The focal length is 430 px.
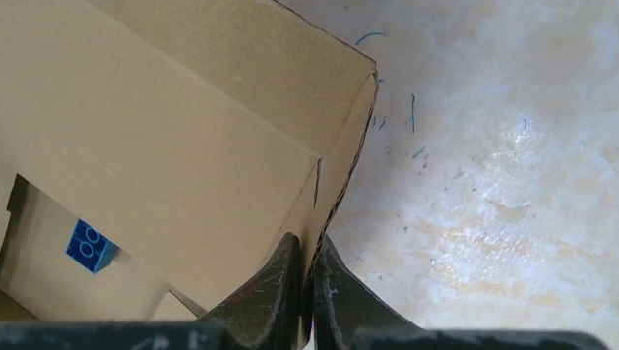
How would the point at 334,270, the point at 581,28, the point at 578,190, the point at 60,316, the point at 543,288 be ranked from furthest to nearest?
the point at 60,316 → the point at 543,288 → the point at 578,190 → the point at 581,28 → the point at 334,270

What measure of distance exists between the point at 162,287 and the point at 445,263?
0.227 metres

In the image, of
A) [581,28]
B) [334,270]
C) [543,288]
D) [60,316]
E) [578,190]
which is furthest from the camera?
[60,316]

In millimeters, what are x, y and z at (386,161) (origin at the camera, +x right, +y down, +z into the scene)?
(51, -9, 280)

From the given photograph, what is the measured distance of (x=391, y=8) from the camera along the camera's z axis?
25.5 centimetres

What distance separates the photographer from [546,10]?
0.233 metres

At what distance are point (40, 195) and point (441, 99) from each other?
339 mm

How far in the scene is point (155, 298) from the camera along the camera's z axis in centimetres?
35.8

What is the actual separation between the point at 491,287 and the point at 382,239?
80mm

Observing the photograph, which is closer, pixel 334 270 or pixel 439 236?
pixel 334 270

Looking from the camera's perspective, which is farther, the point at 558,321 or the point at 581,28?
the point at 558,321

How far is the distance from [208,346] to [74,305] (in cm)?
43.0

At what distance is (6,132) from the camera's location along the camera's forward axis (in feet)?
0.870

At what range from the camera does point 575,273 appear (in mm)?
265

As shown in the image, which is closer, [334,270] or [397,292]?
[334,270]

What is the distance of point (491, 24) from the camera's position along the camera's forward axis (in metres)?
0.242

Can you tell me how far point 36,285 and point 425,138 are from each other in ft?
1.245

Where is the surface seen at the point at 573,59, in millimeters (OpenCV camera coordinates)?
(148, -65, 235)

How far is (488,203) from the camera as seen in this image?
269 mm

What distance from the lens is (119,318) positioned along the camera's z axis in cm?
37.8

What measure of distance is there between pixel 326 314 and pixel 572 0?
236mm

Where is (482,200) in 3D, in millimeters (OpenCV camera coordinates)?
(111, 16, 270)

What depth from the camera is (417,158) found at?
27.4 cm
